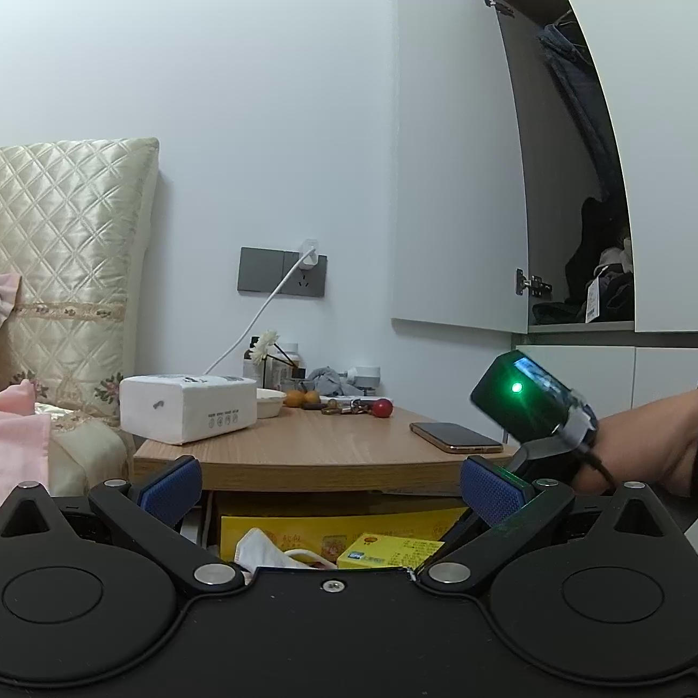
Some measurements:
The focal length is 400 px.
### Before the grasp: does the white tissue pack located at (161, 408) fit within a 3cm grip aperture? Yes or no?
No.

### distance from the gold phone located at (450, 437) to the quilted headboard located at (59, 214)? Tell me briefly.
~68.9cm

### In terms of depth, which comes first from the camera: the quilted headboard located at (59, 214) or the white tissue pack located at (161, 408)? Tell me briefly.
The closer one is the white tissue pack.

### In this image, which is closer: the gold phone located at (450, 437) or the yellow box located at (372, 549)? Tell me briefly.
It looks like the yellow box is nearer.

